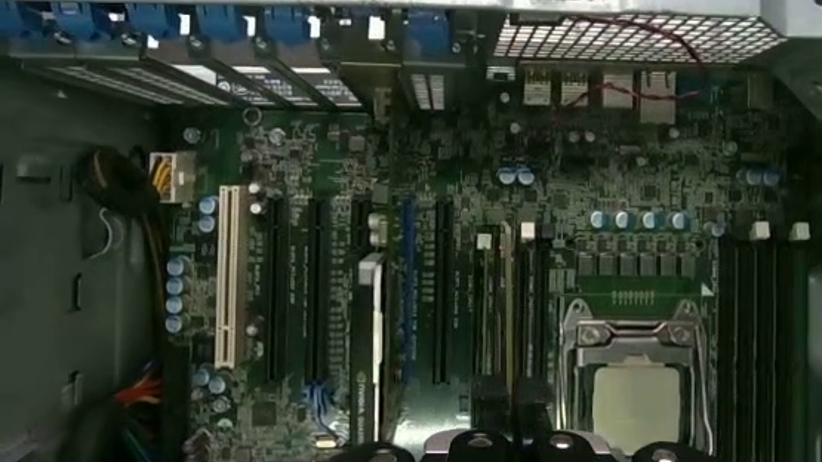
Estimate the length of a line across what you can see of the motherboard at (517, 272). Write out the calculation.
Physical size: about 27.3 cm
Opposite edges: (167, 313), (719, 249)
Size in pixels = sqrt((719 - 167)^2 + (313 - 249)^2) = 556 px
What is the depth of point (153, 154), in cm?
26.5
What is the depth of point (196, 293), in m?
0.28
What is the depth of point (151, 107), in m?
0.28
